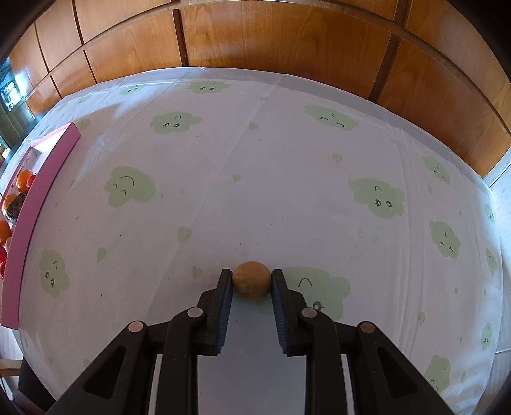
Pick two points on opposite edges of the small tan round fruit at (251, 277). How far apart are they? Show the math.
Physical span ≈ 2.3 cm
Opposite edges: (251, 261), (251, 300)
Span in pixels = 300 − 261 = 39 px
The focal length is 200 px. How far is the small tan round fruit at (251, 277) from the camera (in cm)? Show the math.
Depth = focal length × physical span / span in pixels = 200 × 2.3 / 39 = 11.8 cm
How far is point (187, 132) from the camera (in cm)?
18.6
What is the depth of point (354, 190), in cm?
15.6
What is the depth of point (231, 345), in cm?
10.4
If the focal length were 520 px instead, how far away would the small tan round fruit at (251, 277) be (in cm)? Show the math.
Depth = focal length × physical span / span in pixels = 520 × 2.3 / 39 = 30.7 cm
